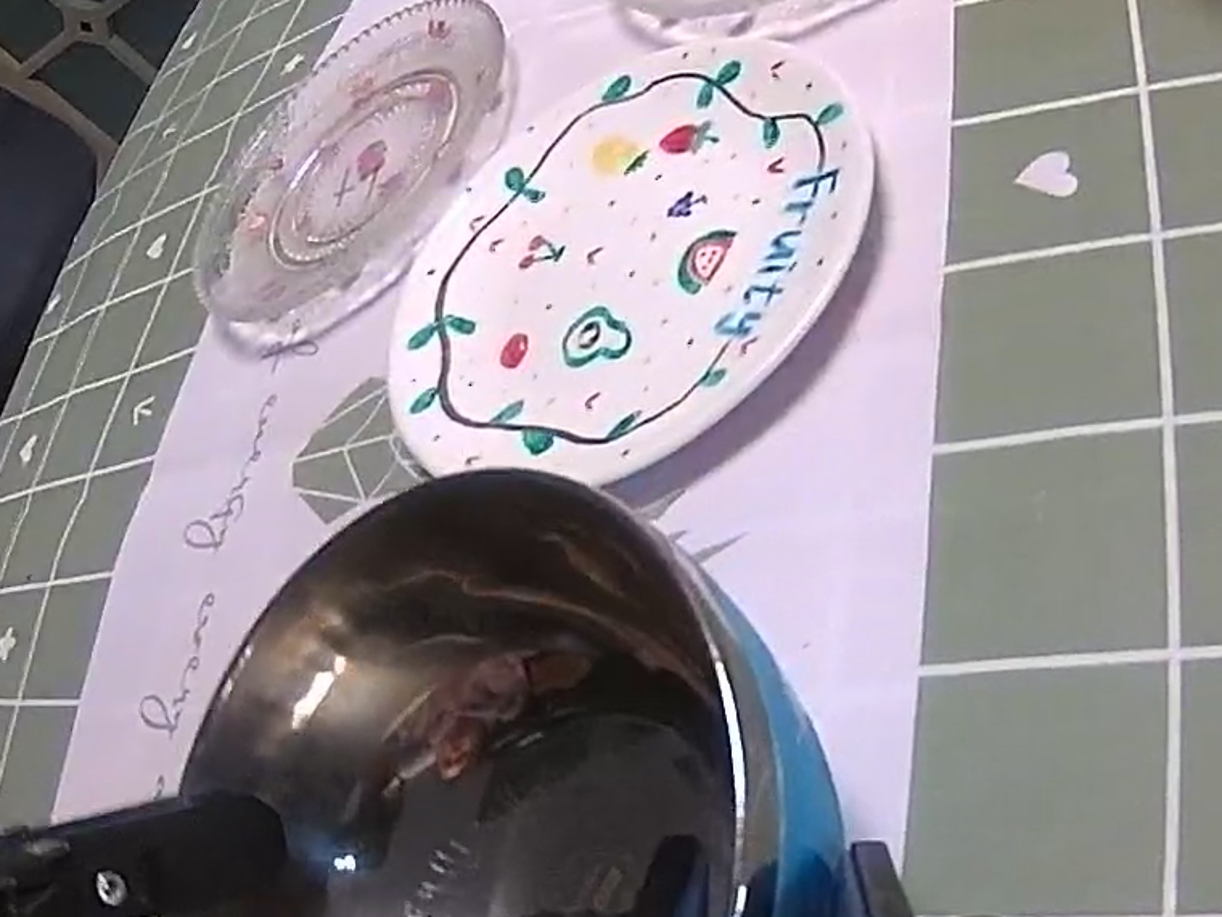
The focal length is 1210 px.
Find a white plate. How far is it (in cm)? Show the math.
Position in the image: (655, 243)
Edges: (421, 463), (831, 77)
Size in pixels = √((831 − 421)² + (463 − 77)²) = 563 px
Actual size ≈ 14.8 cm
Depth = focal length × actual size ÷ size in pixels = 1210 × 14.8 ÷ 563 = 31.8 cm
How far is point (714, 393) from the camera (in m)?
0.271
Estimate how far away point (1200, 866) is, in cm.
19.3
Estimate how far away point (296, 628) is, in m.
0.194
